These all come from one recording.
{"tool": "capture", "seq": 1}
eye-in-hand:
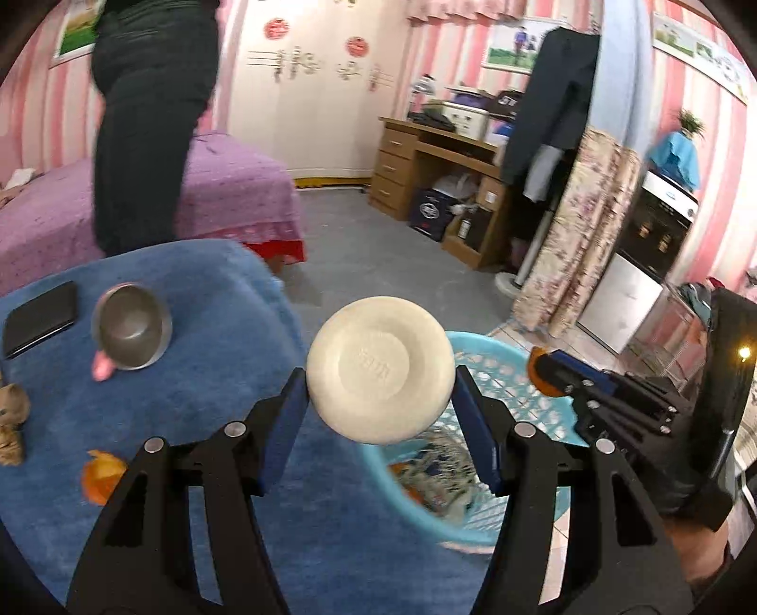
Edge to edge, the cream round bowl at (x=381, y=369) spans 2in.
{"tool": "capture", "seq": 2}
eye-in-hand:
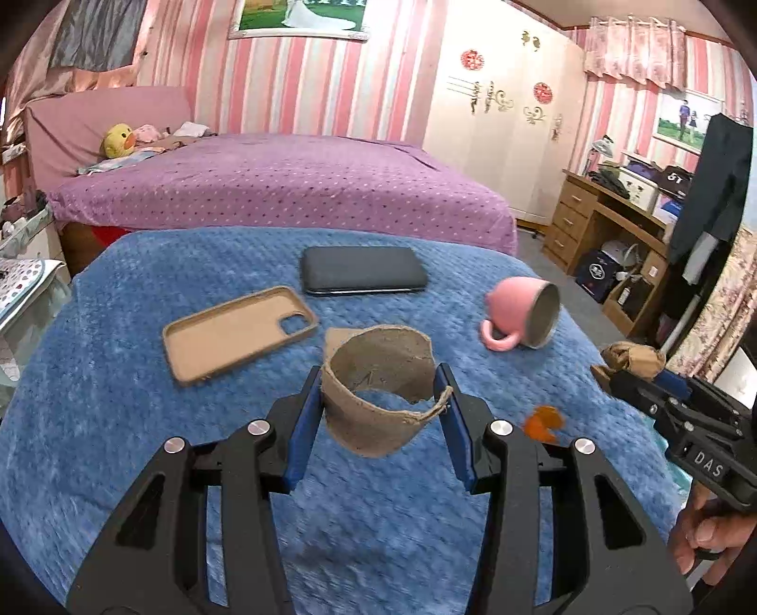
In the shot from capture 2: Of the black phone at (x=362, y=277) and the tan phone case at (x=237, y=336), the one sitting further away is the black phone.
